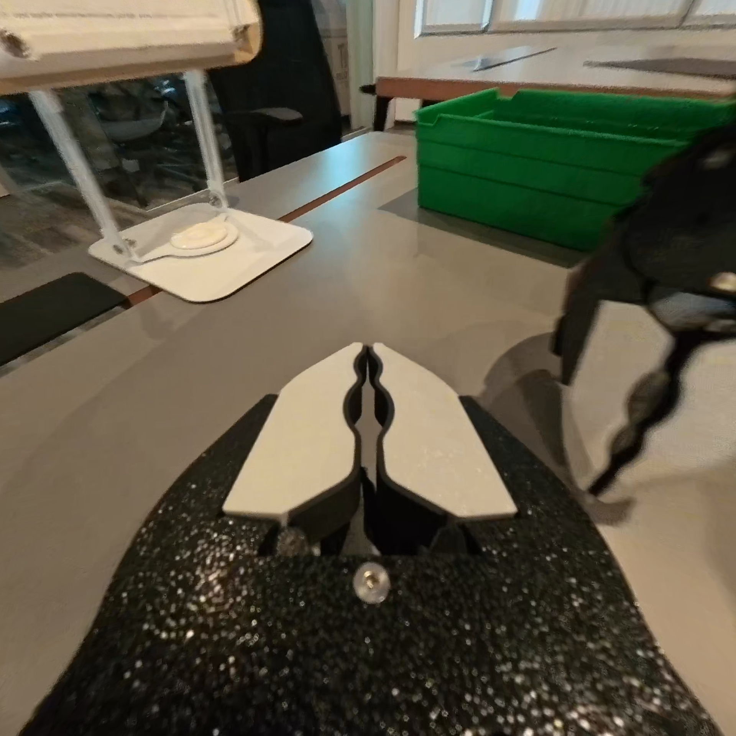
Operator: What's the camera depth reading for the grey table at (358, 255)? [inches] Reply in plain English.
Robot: Along the camera's viewing axis, the grey table at (358, 255) is 13.5 inches out.
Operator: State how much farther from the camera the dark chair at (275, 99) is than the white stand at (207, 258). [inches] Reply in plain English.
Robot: Measured from the camera, the dark chair at (275, 99) sits behind the white stand at (207, 258) by 25.5 inches.
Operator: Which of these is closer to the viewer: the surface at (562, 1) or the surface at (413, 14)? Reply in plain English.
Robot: Of the surface at (562, 1) and the surface at (413, 14), nearest the camera position is the surface at (562, 1).
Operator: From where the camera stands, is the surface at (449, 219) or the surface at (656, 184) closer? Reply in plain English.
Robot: Comparing the surface at (449, 219) with the surface at (656, 184), the nearer to the camera is the surface at (656, 184).
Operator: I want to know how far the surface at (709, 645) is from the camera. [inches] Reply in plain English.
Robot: The photo places the surface at (709, 645) at a depth of 4.9 inches.
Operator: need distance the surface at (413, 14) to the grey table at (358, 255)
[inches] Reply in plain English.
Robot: Measured point to point, the surface at (413, 14) and the grey table at (358, 255) are 172.5 inches apart.
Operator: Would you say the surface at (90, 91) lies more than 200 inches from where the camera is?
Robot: No
